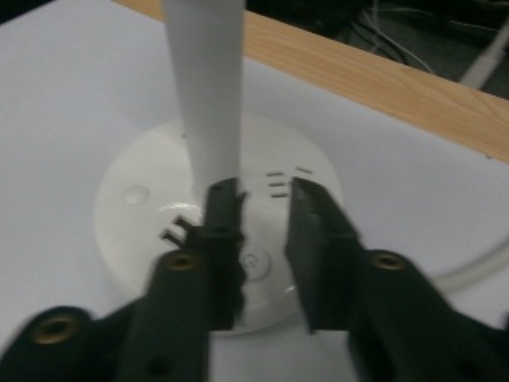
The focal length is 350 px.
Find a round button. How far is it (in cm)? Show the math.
Location: (255, 258)
Edges: (250, 248), (262, 277)
Size in the image = sqrt((262 - 250)**2 + (277 - 248)**2) = 31 px
True size ~ 1.2 cm
Distance = focal length * true size / size in the image = 350 * 1.2 / 31 = 13.5 cm
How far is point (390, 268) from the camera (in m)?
0.069
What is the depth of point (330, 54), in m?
0.315
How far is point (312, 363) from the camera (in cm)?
14.2
